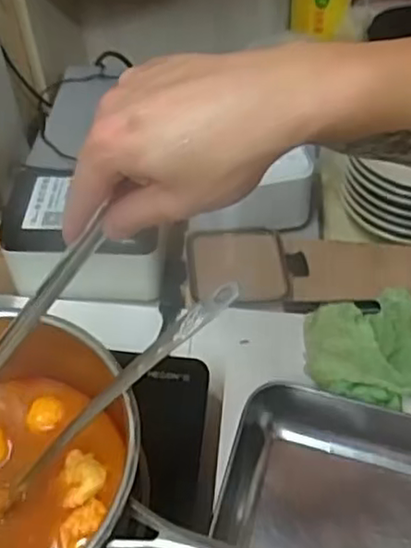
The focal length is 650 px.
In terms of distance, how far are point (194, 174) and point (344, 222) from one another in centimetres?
55.1

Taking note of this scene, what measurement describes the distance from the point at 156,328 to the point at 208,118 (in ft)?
1.221

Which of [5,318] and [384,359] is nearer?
[5,318]

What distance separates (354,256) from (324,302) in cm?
8.2

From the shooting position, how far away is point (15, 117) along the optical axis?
35.61 inches

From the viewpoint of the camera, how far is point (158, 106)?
30.0 centimetres

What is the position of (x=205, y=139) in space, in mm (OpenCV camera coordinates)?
(0, -62, 295)

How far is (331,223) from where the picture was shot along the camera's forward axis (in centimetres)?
83.2

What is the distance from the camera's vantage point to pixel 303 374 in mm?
623

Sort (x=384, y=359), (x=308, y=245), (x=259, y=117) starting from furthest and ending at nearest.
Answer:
(x=308, y=245) > (x=384, y=359) > (x=259, y=117)

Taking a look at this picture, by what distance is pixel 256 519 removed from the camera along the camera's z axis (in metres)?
0.536

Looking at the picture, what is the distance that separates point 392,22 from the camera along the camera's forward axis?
0.863 m

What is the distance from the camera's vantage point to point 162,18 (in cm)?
103.4

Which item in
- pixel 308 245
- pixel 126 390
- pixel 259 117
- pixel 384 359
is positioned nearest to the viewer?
pixel 259 117

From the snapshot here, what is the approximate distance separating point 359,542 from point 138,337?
0.262 metres

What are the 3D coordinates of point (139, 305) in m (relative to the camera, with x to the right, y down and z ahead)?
(-0.069, 0.031, 0.669)

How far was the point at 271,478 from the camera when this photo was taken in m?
0.551

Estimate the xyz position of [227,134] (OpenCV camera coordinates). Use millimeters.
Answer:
(10, -65, 295)

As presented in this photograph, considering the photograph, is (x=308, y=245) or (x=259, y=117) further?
(x=308, y=245)

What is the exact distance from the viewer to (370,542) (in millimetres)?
527

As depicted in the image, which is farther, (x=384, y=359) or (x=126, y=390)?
(x=384, y=359)

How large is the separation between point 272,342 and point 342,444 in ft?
0.401

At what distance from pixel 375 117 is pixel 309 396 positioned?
0.977 ft
